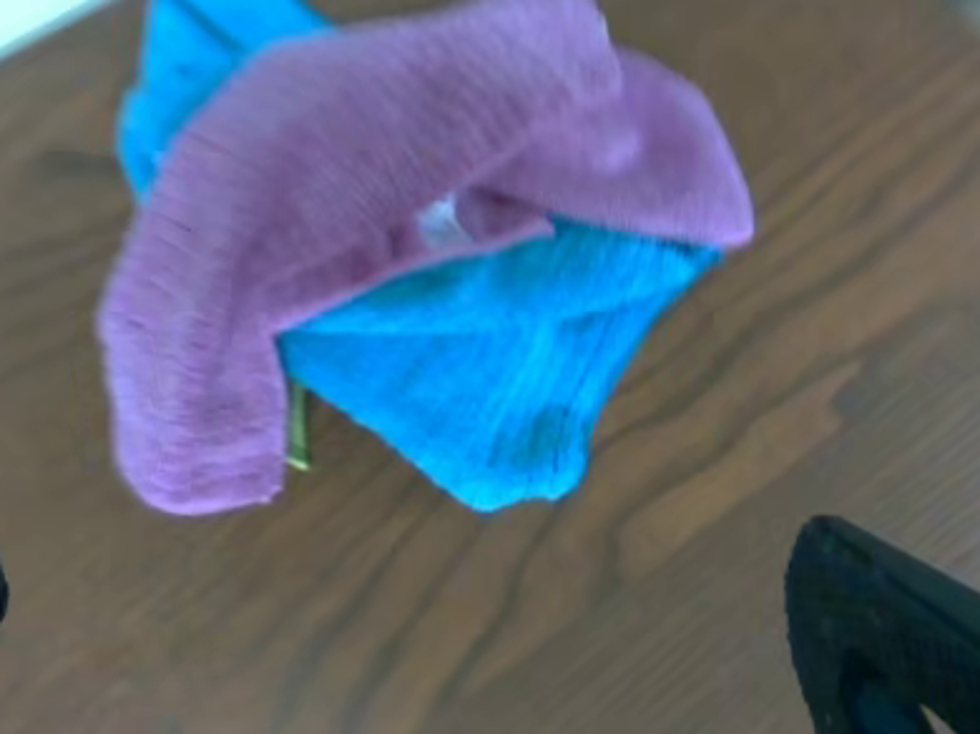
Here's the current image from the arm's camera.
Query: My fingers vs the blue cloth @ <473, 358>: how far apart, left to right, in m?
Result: right by 0.03 m
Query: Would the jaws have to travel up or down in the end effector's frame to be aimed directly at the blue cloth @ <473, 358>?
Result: down
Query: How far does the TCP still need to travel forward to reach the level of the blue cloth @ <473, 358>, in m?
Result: about 0.18 m
